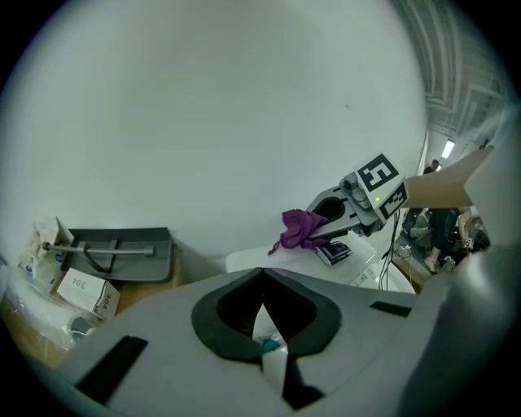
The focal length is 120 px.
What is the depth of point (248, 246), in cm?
34.1
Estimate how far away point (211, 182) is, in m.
0.22
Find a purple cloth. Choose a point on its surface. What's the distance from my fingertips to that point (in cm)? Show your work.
Where the fingertips would meet: at (269, 264), depth ~ 11.0 cm
Purple cloth: at (299, 221), depth ~ 20.7 cm
Forward = object depth - fingertip depth = 20.7 - 11.0 = 9.7 cm
Right of the fingertips ~ 5.7 cm
Down from the fingertips ~ -2.9 cm
Straight-line distance = sqrt(forward**2 + right**2 + down**2) = sqrt(9.7**2 + 5.7**2 + (-2.9)**2) = 11.6 cm
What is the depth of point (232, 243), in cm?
31.4
